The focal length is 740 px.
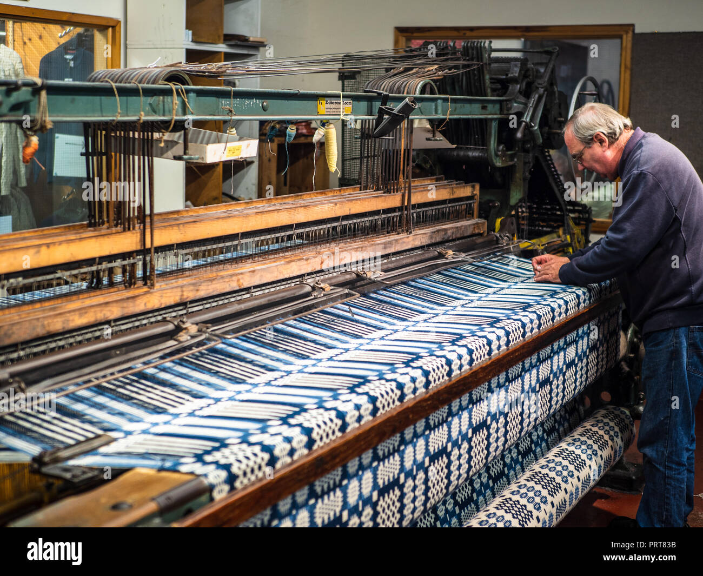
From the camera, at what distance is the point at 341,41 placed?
721 cm

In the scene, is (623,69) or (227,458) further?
(623,69)

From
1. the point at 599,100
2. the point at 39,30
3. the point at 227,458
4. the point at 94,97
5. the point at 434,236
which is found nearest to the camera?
the point at 227,458

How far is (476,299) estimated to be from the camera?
108 inches

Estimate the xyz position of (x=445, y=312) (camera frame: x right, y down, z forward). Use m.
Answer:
(0.32, 0.08, 2.54)

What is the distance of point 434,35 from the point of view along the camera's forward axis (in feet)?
22.4

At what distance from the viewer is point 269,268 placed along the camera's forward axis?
236 centimetres

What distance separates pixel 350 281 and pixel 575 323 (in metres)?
0.92

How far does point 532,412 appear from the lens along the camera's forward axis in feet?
8.65

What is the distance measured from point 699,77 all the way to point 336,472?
217 inches

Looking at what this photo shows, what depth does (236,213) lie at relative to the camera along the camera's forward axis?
2408mm

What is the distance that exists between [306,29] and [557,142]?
4.04 metres

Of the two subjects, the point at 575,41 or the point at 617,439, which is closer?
the point at 617,439

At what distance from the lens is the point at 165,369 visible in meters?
1.83

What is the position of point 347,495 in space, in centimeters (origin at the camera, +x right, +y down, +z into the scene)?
(-1, 47, 171)

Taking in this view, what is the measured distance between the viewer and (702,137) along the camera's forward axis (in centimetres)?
596

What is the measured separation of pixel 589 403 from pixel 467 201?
1322 millimetres

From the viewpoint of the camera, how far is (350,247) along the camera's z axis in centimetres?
271

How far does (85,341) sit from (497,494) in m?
1.70

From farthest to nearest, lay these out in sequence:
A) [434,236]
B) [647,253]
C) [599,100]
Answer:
[599,100] → [434,236] → [647,253]

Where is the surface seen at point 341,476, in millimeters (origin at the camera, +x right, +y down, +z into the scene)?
(-23, 427, 1684)

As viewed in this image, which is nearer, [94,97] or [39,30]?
[94,97]

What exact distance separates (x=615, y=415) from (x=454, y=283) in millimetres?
1081
